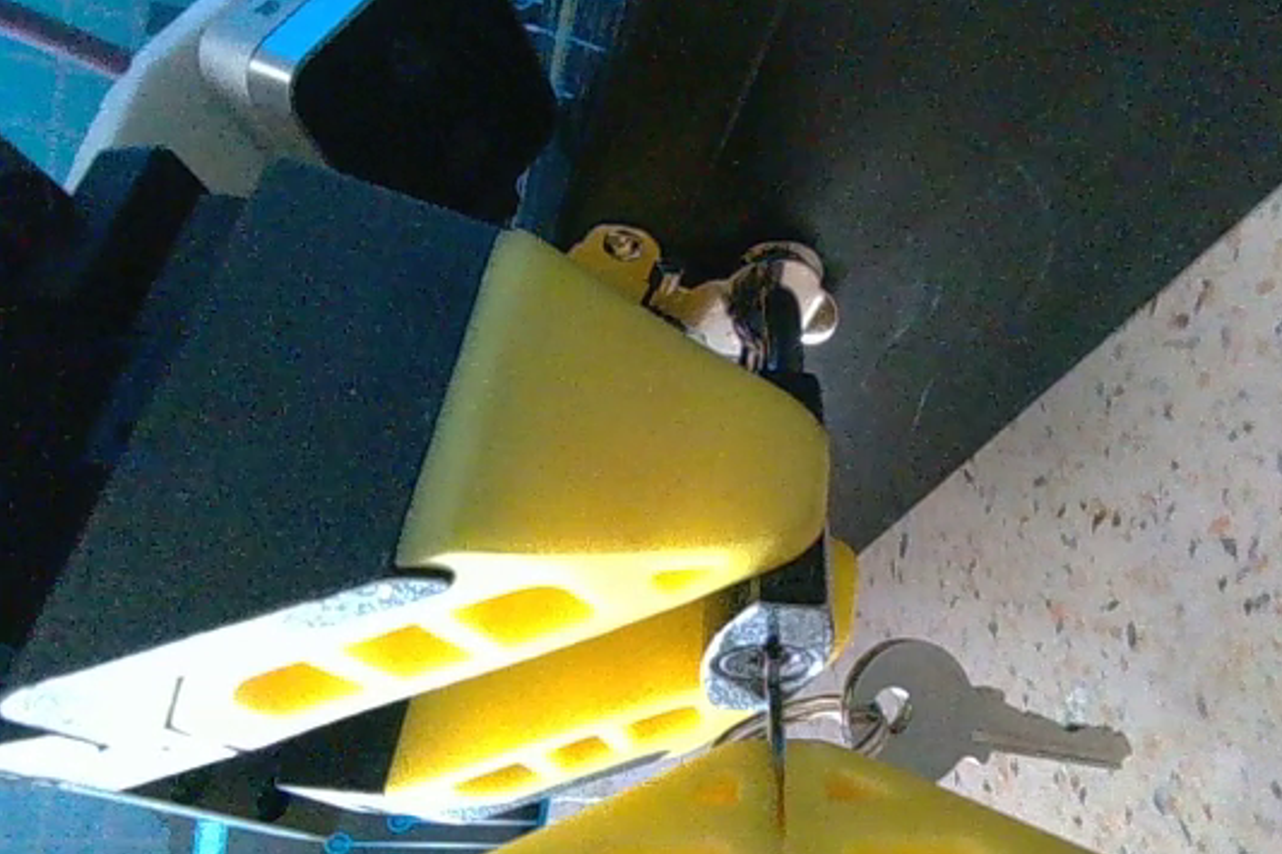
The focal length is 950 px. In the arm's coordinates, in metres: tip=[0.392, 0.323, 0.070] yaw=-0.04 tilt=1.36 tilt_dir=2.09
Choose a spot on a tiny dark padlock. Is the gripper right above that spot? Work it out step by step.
Tiny dark padlock: at (799, 388)
Spot straight below the gripper: (784, 790)
Offset right in the image ~ 0.009 m
Offset up in the image ~ 0.041 m
Image right, in the arm's axes = (cos(yaw), sin(yaw)) = (cos(-0.04), sin(-0.04)) = (0.999, -0.040)
Image up, in the arm's axes = (-sin(yaw), cos(yaw)) = (0.040, 0.999)
Move = offset right * image right + offset up * image up = 0.009 * (0.999, -0.040) + 0.041 * (0.040, 0.999) = (0.011, 0.041) m
Goal = tip + move = (0.392, 0.323) + (0.011, 0.041) = (0.403, 0.364) m
Distance to move = sqrt(0.011**2 + 0.041**2) = 0.042 m
Lined up (within 0.02 m)? 0.042 >= 0.02, so no
